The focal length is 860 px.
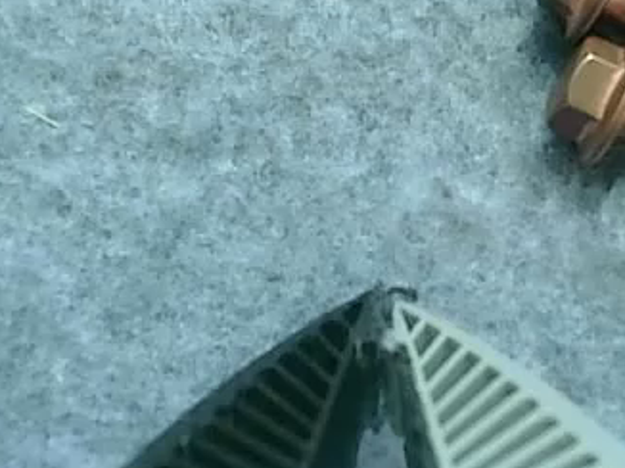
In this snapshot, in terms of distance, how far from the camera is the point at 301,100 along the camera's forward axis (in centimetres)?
14.2

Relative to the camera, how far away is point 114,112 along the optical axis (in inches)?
5.72

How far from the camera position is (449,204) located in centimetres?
13.8

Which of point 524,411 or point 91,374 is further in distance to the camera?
point 91,374

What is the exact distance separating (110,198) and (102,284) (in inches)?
0.55

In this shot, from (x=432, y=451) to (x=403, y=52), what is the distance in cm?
6.8

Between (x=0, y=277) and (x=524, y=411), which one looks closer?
(x=524, y=411)

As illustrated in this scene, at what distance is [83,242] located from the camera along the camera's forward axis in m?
0.145

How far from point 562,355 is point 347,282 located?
0.118 ft

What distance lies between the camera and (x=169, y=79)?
145 mm

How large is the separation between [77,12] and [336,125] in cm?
4.7

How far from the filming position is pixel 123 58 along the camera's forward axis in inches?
5.73

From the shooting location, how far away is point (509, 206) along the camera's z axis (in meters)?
0.136

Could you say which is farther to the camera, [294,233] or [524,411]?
[294,233]

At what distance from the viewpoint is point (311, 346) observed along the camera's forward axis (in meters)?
0.122

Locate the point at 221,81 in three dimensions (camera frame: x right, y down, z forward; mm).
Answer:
(-15, -25, 143)

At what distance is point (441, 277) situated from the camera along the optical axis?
0.137 meters

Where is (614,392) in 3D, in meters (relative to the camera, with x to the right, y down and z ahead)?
(0.047, 0.025, 0.133)

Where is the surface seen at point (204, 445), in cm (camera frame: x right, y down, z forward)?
(-1.2, 2.4, 10.1)

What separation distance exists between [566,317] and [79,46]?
9.1 cm
